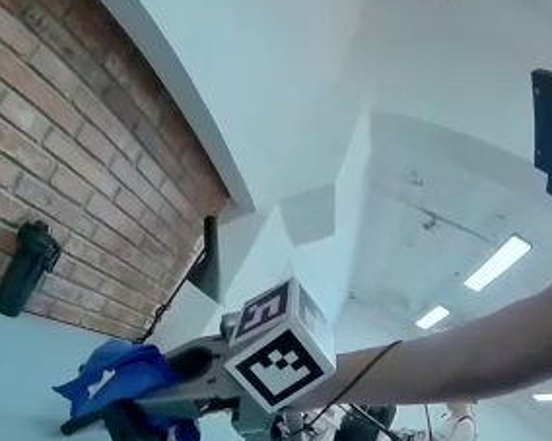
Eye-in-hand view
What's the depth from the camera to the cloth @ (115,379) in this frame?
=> around 21.6 centimetres
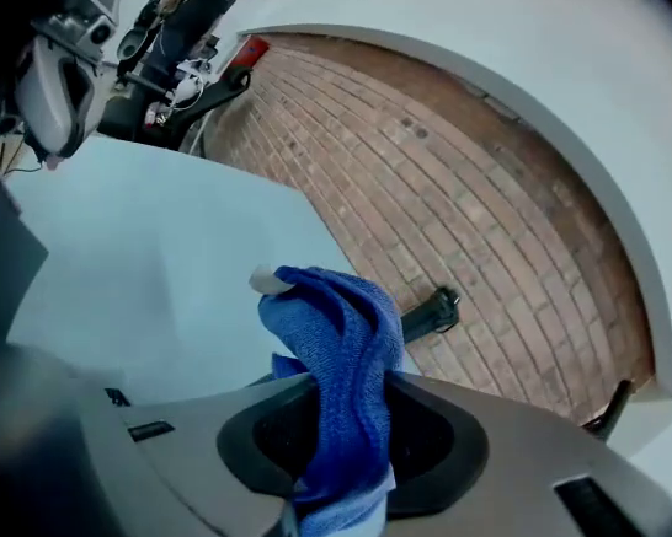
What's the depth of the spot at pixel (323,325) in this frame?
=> around 10.3 centimetres
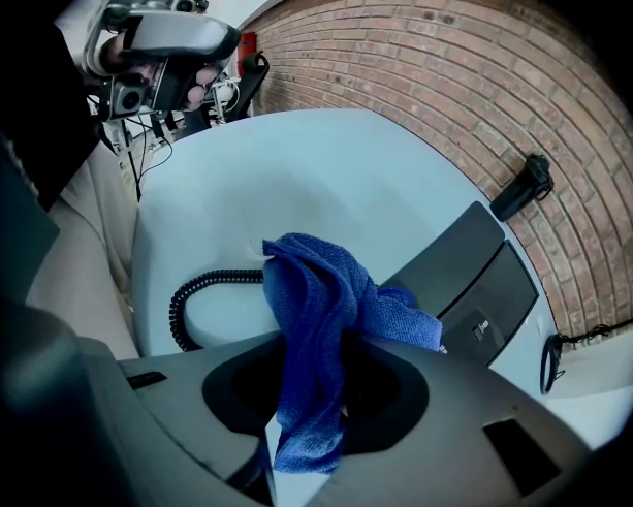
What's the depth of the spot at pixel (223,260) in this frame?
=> around 15.5 centimetres
